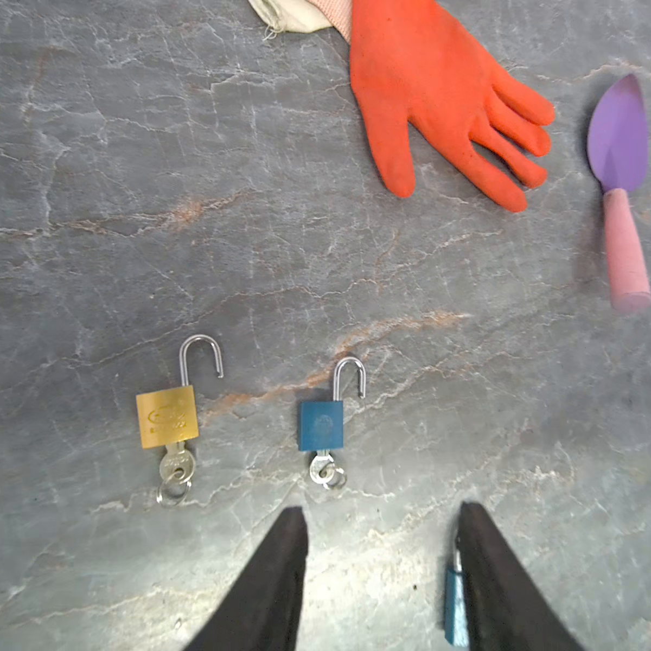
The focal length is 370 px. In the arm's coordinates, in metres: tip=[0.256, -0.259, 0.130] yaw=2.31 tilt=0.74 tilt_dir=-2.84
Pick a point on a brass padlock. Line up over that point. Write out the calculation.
Brass padlock: at (168, 419)
Spot straight below the gripper: (293, 459)
Gap right in the image ≈ -0.063 m
Gap up in the image ≈ 0.022 m
Image right, in the arm's axes = (cos(yaw), sin(yaw)) = (cos(2.31), sin(2.31)) = (-0.674, 0.739)
Image up, in the arm's axes = (-sin(yaw), cos(yaw)) = (-0.739, -0.674)
Move = gap right * image right + gap up * image up = -0.063 * (-0.674, 0.739) + 0.022 * (-0.739, -0.674) = (0.026, -0.061) m
Target = tip + move = (0.256, -0.259) + (0.026, -0.061) = (0.282, -0.320) m
Length of the move = sqrt(0.026^2 + (-0.061)^2) = 0.066 m
Lined up to begin with (within 0.02 m)? 0.066 >= 0.02, so no
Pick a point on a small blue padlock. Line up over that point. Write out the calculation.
Small blue padlock: at (320, 414)
Spot straight below the gripper: (293, 459)
Gap right in the image ≈ 0.012 m
Gap up in the image ≈ 0.023 m
Image right, in the arm's axes = (cos(yaw), sin(yaw)) = (cos(2.31), sin(2.31)) = (-0.674, 0.739)
Image up, in the arm's axes = (-sin(yaw), cos(yaw)) = (-0.739, -0.674)
Move = gap right * image right + gap up * image up = 0.012 * (-0.674, 0.739) + 0.023 * (-0.739, -0.674) = (-0.025, -0.007) m
Target = tip + move = (0.256, -0.259) + (-0.025, -0.007) = (0.231, -0.266) m
Length of the move = sqrt((-0.025)^2 + (-0.007)^2) = 0.026 m
Lined up to begin with (within 0.02 m)? 0.026 >= 0.02, so no
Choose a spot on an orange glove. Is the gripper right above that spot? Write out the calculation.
Orange glove: at (428, 80)
Spot straight below the gripper: (293, 459)
Gap right in the image ≈ 0.076 m
Gap up in the image ≈ 0.227 m
Image right, in the arm's axes = (cos(yaw), sin(yaw)) = (cos(2.31), sin(2.31)) = (-0.674, 0.739)
Image up, in the arm's axes = (-sin(yaw), cos(yaw)) = (-0.739, -0.674)
Move = gap right * image right + gap up * image up = 0.076 * (-0.674, 0.739) + 0.227 * (-0.739, -0.674) = (-0.219, -0.097) m
Target = tip + move = (0.256, -0.259) + (-0.219, -0.097) = (0.037, -0.356) m
Length of the move = sqrt((-0.219)^2 + (-0.097)^2) = 0.240 m
Lined up (within 0.02 m)? 0.240 >= 0.02, so no
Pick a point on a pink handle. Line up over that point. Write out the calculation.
Pink handle: at (627, 269)
Spot straight below the gripper: (293, 459)
Gap right in the image ≈ 0.235 m
Gap up in the image ≈ 0.118 m
Image right, in the arm's axes = (cos(yaw), sin(yaw)) = (cos(2.31), sin(2.31)) = (-0.674, 0.739)
Image up, in the arm's axes = (-sin(yaw), cos(yaw)) = (-0.739, -0.674)
Move = gap right * image right + gap up * image up = 0.235 * (-0.674, 0.739) + 0.118 * (-0.739, -0.674) = (-0.246, 0.094) m
Target = tip + move = (0.256, -0.259) + (-0.246, 0.094) = (0.010, -0.165) m
Length of the move = sqrt((-0.246)^2 + 0.094^2) = 0.263 m
Lined up to begin with (within 0.02 m)? 0.263 >= 0.02, so no
